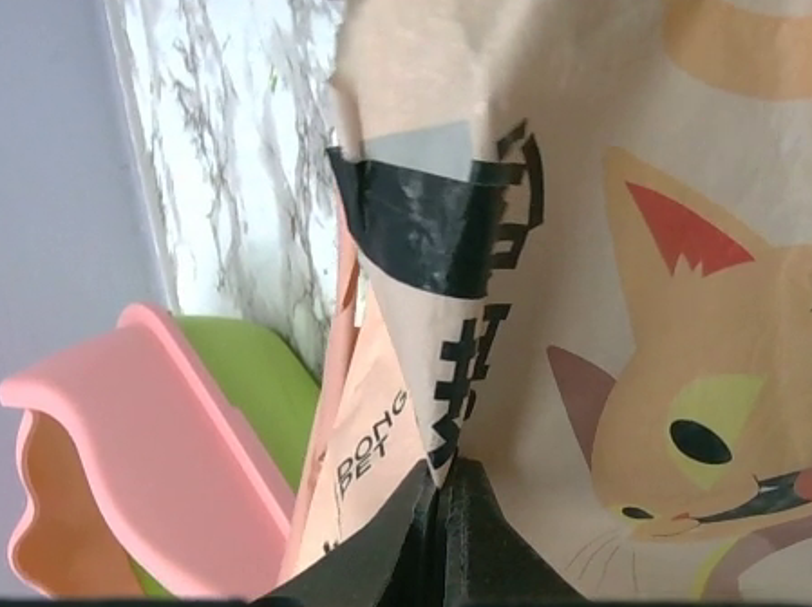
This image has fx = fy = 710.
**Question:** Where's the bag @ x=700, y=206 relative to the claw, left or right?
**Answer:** Right

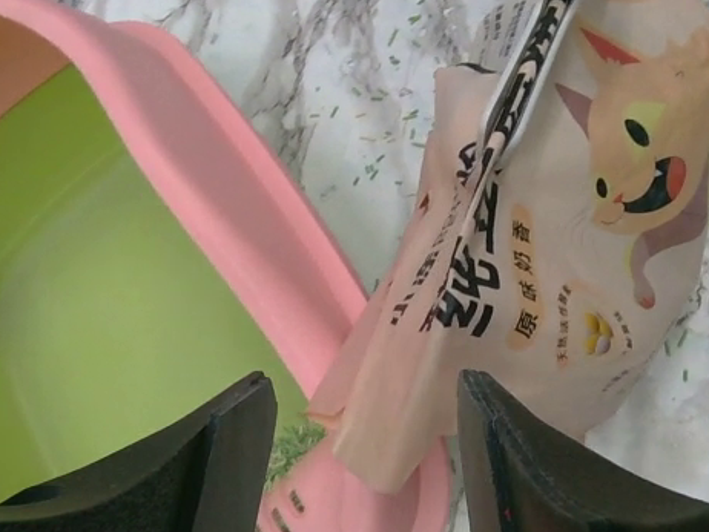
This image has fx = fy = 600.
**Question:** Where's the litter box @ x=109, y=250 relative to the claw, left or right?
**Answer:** Left

